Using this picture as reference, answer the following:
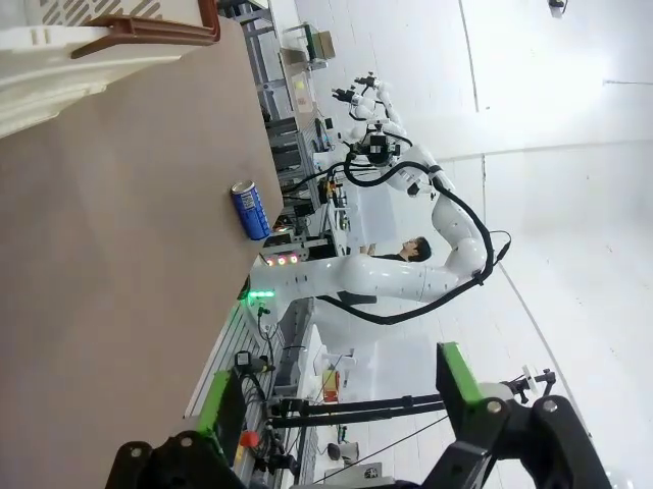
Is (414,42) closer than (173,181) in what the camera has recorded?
No

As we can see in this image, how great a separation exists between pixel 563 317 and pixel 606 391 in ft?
3.111

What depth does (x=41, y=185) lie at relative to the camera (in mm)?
272

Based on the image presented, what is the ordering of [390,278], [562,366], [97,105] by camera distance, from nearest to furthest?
[97,105]
[390,278]
[562,366]

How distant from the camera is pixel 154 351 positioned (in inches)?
17.06

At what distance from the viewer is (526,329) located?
9.813 ft

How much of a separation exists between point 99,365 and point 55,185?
184mm

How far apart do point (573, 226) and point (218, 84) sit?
4.879 meters

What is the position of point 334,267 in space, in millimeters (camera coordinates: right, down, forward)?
(40, 41, 1019)

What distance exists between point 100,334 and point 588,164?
513.3 centimetres

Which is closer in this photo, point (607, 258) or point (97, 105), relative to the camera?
point (97, 105)

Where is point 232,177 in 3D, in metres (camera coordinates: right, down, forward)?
(-0.186, -0.160, 0.764)

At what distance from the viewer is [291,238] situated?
2754 mm

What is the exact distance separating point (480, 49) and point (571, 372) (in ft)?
10.893

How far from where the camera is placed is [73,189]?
0.324 metres

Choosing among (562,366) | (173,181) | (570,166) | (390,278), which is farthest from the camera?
(570,166)

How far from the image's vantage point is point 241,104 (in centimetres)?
86.0

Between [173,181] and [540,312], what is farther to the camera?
[540,312]

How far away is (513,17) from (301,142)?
3031 mm

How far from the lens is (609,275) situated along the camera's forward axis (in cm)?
314.6

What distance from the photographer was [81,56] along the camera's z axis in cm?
13.4

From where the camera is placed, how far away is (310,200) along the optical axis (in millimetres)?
2542

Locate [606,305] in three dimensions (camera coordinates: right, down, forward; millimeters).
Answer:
(2823, 518, 2846)
